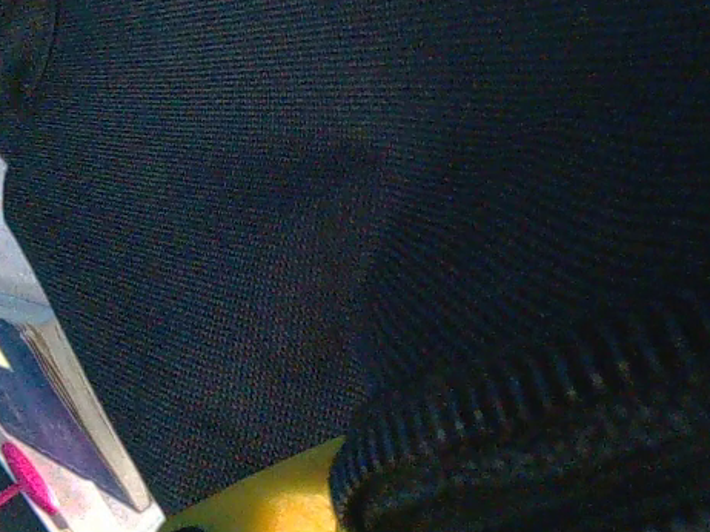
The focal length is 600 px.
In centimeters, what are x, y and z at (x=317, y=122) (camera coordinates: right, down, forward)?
(-0.8, -3.0, 12.6)

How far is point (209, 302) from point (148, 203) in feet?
0.106

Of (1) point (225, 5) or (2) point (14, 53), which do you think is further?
(2) point (14, 53)

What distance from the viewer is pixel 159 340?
0.147m

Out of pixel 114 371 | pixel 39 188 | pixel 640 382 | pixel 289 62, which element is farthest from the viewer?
pixel 39 188

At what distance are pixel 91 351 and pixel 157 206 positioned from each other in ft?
0.136

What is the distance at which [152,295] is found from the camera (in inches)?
5.86

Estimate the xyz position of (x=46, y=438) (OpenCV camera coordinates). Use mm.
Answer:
(-197, 111, 402)

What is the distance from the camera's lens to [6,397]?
416mm

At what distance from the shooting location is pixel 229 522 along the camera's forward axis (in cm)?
6.7

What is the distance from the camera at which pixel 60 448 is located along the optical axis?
1.283 feet

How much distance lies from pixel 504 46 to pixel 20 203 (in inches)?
5.75

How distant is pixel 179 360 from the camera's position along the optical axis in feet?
0.471

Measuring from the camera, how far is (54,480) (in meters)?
0.488

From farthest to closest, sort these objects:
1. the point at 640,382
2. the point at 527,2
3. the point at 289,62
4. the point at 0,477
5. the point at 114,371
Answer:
the point at 0,477 → the point at 114,371 → the point at 289,62 → the point at 527,2 → the point at 640,382

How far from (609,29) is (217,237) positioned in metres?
0.094

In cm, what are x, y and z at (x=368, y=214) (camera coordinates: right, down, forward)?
(0.3, -1.0, 12.0)

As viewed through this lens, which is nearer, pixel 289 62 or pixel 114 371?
pixel 289 62

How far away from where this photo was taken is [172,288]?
146 mm

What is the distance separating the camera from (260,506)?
7.1 centimetres

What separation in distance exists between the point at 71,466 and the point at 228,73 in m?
0.348

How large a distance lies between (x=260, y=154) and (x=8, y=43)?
100 mm
